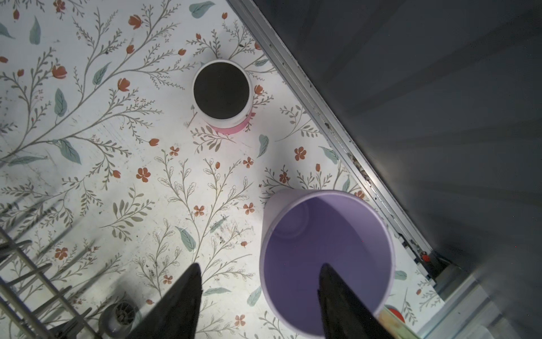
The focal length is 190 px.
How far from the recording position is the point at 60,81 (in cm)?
22.7

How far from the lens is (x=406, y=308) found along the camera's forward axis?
0.837ft

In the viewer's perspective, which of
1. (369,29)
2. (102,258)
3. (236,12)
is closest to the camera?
(369,29)

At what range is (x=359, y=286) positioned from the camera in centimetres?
13.9

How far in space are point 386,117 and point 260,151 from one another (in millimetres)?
148

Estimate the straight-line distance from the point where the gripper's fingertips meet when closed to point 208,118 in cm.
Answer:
13.9

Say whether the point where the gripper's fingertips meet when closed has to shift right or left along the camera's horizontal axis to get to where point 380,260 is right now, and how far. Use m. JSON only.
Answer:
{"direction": "right", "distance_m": 0.083}

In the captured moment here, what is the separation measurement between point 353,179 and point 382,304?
0.155m

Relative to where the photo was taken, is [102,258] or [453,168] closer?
[453,168]

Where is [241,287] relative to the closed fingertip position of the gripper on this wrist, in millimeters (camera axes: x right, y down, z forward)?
(-24, 95, 147)

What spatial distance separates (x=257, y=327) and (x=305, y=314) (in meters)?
0.153

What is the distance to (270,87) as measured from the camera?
0.245 metres

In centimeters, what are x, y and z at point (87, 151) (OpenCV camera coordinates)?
(-20.9, -1.6, 22.9)

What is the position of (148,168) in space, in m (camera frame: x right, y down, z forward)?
(-0.139, 0.004, 0.234)

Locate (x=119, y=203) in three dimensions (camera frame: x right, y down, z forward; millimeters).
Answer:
(-172, 44, 231)

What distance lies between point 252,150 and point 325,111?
128 millimetres

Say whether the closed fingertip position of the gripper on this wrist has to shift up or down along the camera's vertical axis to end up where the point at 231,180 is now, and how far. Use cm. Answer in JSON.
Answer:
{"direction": "up", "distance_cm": 3.2}

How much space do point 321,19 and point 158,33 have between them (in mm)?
194

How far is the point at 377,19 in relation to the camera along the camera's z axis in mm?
152

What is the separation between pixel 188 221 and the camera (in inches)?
9.34

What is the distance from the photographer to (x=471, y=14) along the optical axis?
0.108 metres

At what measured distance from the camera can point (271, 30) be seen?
0.923 ft

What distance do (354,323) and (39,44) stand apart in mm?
383

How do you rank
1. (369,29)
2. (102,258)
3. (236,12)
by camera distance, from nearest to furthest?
1. (369,29)
2. (102,258)
3. (236,12)

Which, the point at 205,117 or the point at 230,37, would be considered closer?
the point at 205,117

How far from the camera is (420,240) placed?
0.303m

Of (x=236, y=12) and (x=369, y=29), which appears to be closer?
(x=369, y=29)
